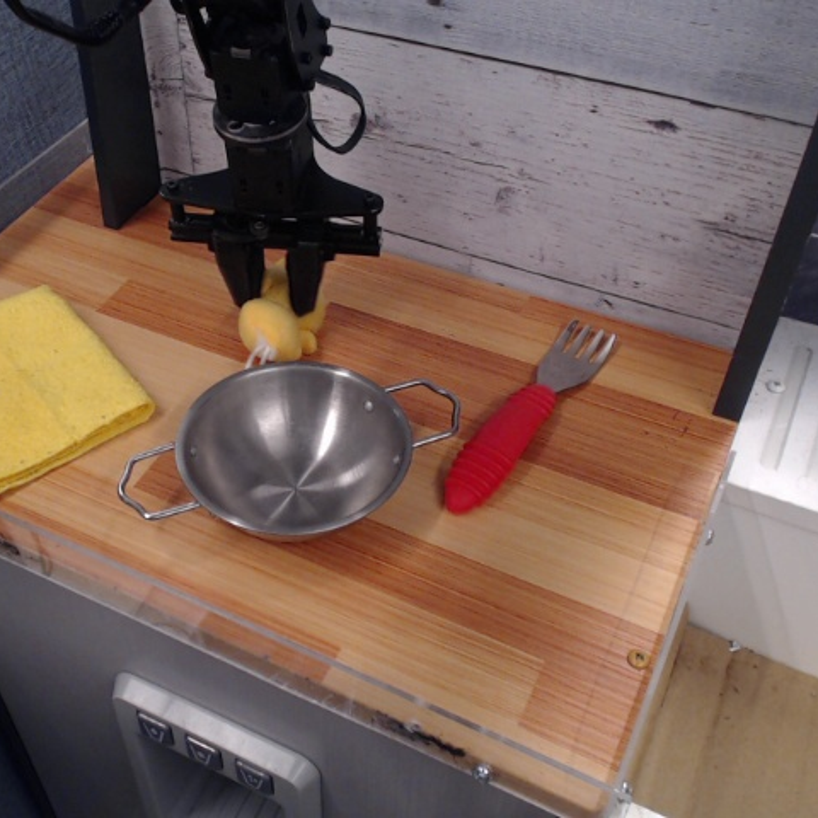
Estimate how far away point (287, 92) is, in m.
0.419
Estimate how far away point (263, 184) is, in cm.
45.0
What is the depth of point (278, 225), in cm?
48.2
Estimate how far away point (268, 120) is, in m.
0.422
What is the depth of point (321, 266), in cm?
47.8
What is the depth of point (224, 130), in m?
0.426
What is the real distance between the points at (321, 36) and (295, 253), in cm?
9.6
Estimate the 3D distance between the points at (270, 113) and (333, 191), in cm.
5.9
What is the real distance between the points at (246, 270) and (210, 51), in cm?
11.4
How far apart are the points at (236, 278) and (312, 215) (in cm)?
5.5
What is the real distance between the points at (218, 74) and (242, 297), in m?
0.121
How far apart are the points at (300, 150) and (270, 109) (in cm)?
4.2
